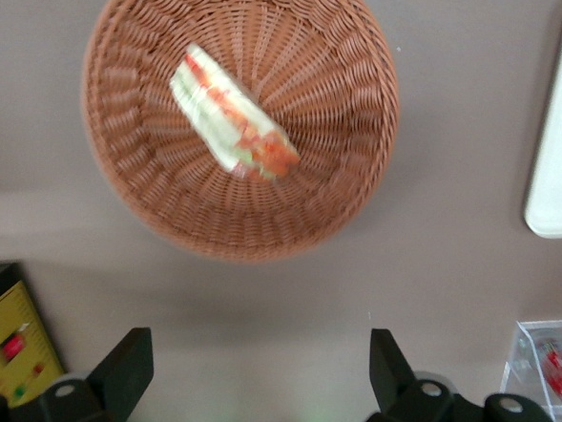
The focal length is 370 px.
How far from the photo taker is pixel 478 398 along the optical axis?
0.545 m

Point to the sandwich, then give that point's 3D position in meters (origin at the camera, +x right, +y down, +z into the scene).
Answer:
[233,113], at (-0.037, -0.077, 0.293)

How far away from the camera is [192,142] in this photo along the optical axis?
0.398m

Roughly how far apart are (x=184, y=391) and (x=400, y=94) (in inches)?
20.14

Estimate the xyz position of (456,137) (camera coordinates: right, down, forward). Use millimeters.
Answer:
(190, -79, 395)

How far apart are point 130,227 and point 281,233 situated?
0.188 meters

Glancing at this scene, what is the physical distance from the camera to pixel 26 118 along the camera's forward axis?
40.6cm

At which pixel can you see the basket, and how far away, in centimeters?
[346, 185], 38.4 centimeters

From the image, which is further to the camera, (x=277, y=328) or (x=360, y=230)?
(x=277, y=328)

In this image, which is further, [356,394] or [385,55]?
[356,394]

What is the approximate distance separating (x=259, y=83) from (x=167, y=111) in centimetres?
9.9

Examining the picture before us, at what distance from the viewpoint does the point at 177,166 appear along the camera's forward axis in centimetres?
41.3

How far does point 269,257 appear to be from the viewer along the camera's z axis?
40.2 centimetres

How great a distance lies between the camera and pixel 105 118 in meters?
0.359

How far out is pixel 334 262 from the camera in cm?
46.1

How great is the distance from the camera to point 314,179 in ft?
1.334

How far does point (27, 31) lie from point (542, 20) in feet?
1.642

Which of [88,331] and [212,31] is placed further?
[88,331]

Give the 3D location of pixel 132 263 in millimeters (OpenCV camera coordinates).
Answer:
(-189, 67, 474)
